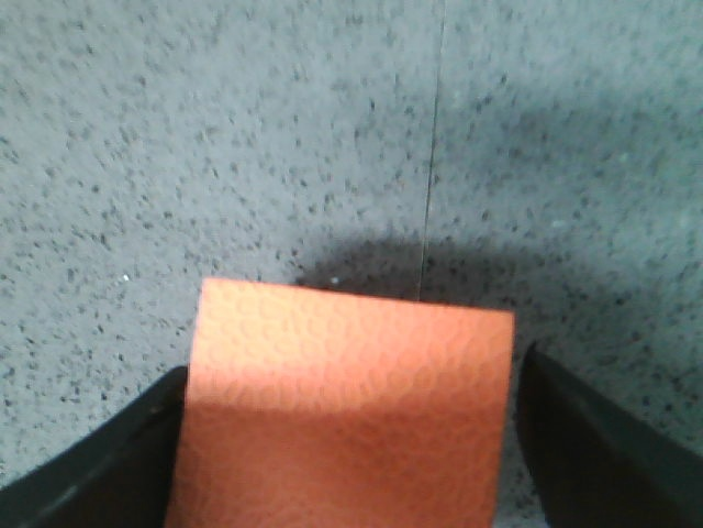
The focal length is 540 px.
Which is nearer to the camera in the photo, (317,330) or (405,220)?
(317,330)

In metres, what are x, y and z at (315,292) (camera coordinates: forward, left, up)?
(0.102, 0.006, -0.008)

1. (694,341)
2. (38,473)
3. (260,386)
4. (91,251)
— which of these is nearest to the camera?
(38,473)

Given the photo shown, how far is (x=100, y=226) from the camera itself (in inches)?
6.98

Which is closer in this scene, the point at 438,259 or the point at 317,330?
the point at 317,330

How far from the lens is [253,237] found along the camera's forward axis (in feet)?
0.56

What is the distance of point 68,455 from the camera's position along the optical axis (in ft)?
0.26

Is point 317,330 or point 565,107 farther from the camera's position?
point 565,107

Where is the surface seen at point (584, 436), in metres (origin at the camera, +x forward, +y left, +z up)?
(0.086, -0.037, -0.029)

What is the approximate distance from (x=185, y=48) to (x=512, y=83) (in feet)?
0.36

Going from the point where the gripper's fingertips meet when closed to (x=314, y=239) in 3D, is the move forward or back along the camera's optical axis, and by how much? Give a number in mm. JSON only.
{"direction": "forward", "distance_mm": 53}

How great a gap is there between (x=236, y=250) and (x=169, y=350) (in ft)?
0.12

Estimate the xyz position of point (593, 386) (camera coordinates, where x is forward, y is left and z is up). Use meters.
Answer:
(0.155, -0.070, -0.038)

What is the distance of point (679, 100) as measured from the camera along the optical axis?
16.5cm

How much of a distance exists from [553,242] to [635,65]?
61 mm

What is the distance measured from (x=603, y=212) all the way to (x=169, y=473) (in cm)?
13.6

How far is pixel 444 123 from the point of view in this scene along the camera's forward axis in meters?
0.17

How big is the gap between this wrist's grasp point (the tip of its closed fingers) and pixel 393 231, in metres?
0.07

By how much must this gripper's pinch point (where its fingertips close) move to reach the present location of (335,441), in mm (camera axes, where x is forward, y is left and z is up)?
(-21, 5, -2)

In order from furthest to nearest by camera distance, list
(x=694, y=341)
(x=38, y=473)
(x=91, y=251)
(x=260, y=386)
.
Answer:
1. (x=91, y=251)
2. (x=694, y=341)
3. (x=260, y=386)
4. (x=38, y=473)

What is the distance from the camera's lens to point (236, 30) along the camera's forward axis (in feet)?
0.60

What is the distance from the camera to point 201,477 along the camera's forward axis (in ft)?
0.32

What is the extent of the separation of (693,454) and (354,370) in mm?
52

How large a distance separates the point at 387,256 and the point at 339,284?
0.02 metres

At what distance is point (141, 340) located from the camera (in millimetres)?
170

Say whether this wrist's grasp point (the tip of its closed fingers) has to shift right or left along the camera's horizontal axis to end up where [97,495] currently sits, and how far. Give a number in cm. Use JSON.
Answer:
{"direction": "left", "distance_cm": 3.6}

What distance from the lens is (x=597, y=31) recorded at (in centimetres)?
17.1
